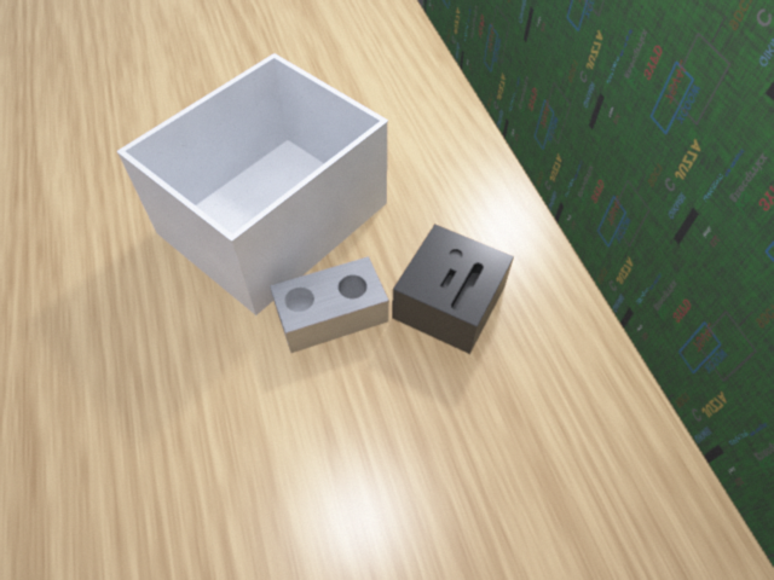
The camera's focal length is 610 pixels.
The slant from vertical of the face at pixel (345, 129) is 0 deg.
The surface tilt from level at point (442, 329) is 90 deg.
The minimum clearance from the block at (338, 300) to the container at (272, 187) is 8 mm.
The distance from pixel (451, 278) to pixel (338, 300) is 115 mm.
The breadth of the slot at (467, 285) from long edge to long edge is 11 mm.
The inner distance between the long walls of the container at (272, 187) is 157 mm.
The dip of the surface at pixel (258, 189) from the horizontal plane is 0 deg.
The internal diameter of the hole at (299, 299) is 29 mm.
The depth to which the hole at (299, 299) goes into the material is 15 mm.
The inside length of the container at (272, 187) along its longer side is 197 mm.
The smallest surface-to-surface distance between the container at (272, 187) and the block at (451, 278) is 87 mm.
